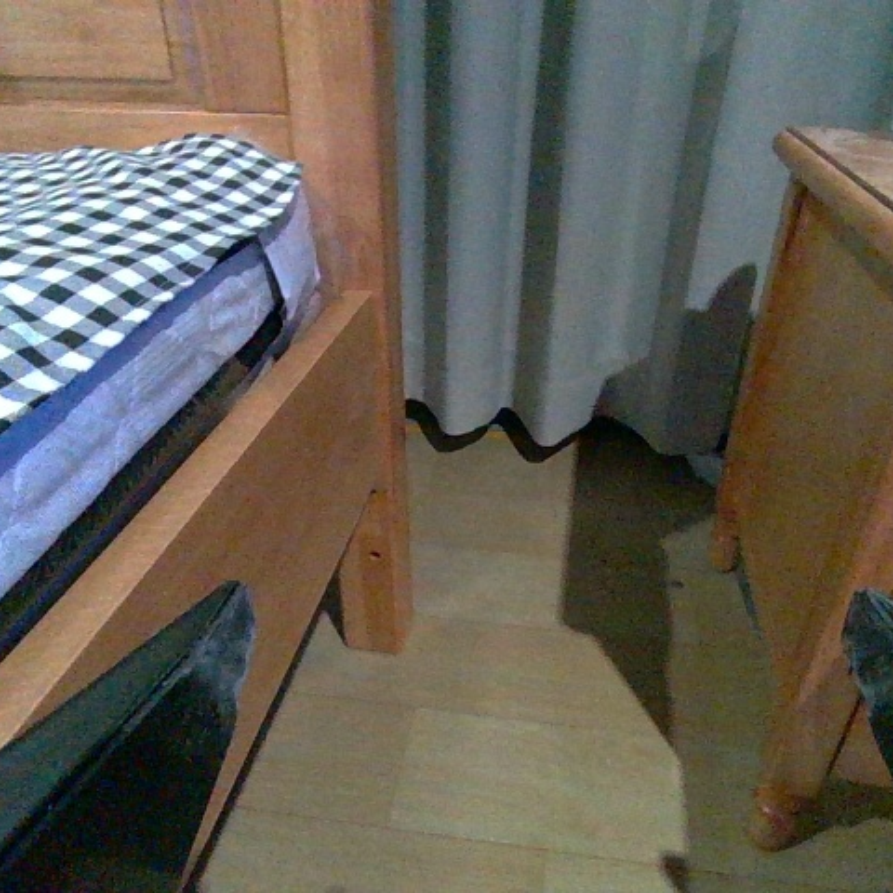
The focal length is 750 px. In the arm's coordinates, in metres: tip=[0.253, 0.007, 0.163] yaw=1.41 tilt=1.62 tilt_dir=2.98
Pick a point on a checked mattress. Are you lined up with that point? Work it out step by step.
Checked mattress: at (32, 279)
Going straight down, the gripper lands: below the image
Offset right in the image ≈ -0.181 m
Offset up in the image ≈ 0.204 m
Image right, in the arm's axes = (cos(yaw), sin(yaw)) = (cos(1.41), sin(1.41)) = (0.160, 0.987)
Image up, in the arm's axes = (-sin(yaw), cos(yaw)) = (-0.987, 0.160)
Move = offset right · image right + offset up · image up = -0.181 · (0.160, 0.987) + 0.204 · (-0.987, 0.160) = (-0.230, -0.146) m
Target = tip + move = (0.253, 0.007) + (-0.230, -0.146) = (0.023, -0.139) m
Distance to move = √((-0.230)² + (-0.146)²) = 0.272 m
Lined up (within 0.02 m)? 0.272 ≥ 0.02, so no
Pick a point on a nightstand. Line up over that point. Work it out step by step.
Nightstand: at (869, 373)
Going straight down, the gripper lands: below the image
Offset right in the image ≈ 0.232 m
Offset up in the image ≈ 0.339 m
Image right, in the arm's axes = (cos(yaw), sin(yaw)) = (cos(1.41), sin(1.41)) = (0.160, 0.987)
Image up, in the arm's axes = (-sin(yaw), cos(yaw)) = (-0.987, 0.160)
Move = offset right · image right + offset up · image up = 0.232 · (0.160, 0.987) + 0.339 · (-0.987, 0.160) = (-0.297, 0.283) m
Target = tip + move = (0.253, 0.007) + (-0.297, 0.283) = (-0.044, 0.290) m
Distance to move = √((-0.297)² + 0.283²) = 0.410 m
Lined up before moving (within 0.02 m)? 0.410 ≥ 0.02, so no
